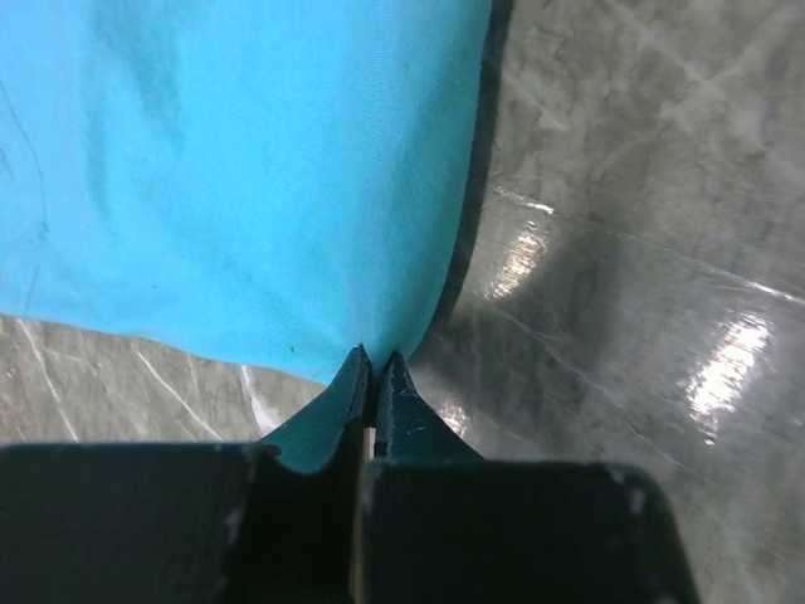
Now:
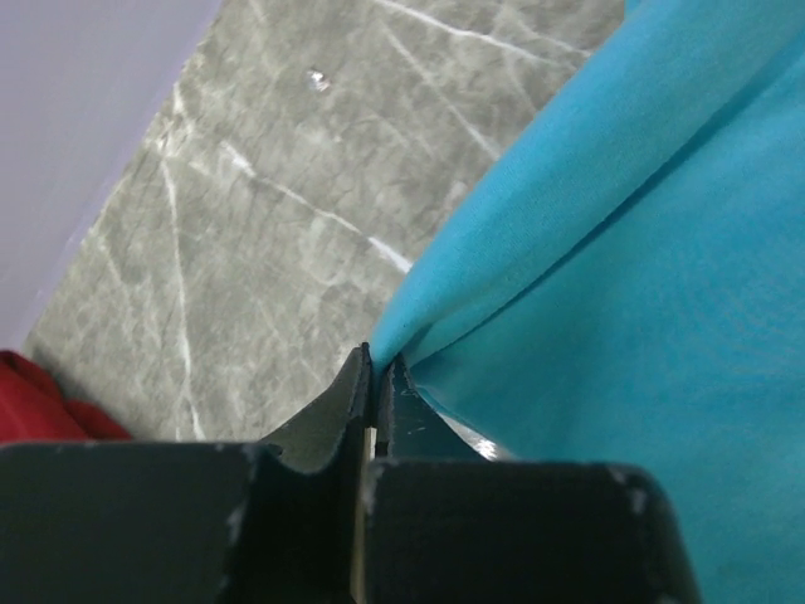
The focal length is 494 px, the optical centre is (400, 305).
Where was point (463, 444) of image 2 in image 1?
on the gripper
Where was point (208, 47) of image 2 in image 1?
out of view
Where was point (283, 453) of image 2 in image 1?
on the gripper
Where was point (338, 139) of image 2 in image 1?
out of view
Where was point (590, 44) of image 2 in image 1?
out of view
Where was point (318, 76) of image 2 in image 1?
out of view
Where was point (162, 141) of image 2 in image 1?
out of view
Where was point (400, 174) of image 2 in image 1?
out of view
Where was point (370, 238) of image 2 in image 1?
out of view
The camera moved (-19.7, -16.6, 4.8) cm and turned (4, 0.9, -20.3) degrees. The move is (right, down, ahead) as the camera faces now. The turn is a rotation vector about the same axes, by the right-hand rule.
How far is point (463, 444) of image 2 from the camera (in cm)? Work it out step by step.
Match in image 1: it moves with the camera, so can't triangulate
Estimated depth ≈ 8.2 cm
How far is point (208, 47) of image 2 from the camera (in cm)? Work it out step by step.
Match in image 1: out of view, so can't triangulate
Estimated depth ≈ 27.5 cm
